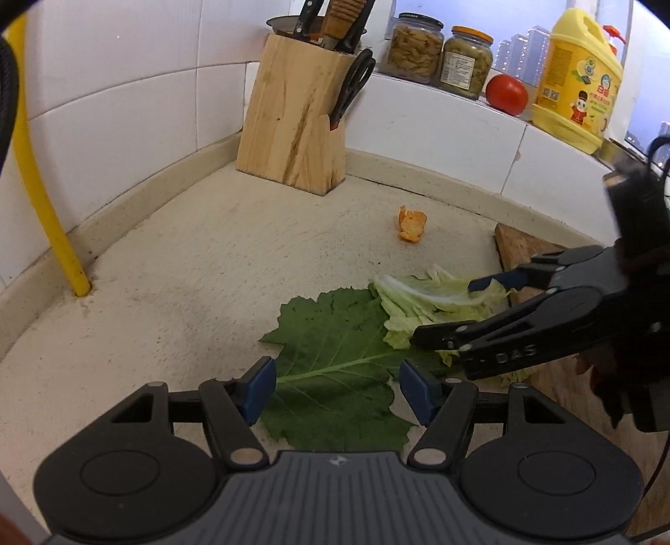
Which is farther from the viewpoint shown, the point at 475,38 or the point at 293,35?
the point at 475,38

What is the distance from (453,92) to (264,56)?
0.926ft

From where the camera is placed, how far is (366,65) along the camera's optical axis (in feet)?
1.004

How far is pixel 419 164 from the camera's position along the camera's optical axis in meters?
0.447

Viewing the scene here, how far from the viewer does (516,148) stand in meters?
0.378

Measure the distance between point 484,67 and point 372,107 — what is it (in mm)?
191

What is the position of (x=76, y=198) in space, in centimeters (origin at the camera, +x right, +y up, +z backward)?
(-26.3, 9.2, -22.3)

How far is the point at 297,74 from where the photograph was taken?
12.27 inches

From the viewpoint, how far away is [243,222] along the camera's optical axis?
33.8cm

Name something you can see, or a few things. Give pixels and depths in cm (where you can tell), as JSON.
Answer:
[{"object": "yellow detergent bottle", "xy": [577, 79]}, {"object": "beige countertop", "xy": [188, 273], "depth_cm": 26.8}, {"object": "dark green leaf", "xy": [335, 369], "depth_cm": 21.4}, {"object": "yellow pipe", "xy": [45, 201]}, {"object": "tomato", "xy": [506, 94], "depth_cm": 34.8}, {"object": "knife block", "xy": [292, 122], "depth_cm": 35.6}]

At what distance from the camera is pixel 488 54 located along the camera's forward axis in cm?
32.8

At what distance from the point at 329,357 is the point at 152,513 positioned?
18.8 centimetres

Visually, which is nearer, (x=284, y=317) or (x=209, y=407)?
(x=209, y=407)

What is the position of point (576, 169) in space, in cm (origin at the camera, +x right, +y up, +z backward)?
(37.4, 18.9, -35.6)

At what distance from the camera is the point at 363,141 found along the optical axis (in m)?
0.449

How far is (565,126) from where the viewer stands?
316 millimetres

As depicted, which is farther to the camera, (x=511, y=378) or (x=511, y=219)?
(x=511, y=219)

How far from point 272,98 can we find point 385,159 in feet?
0.636
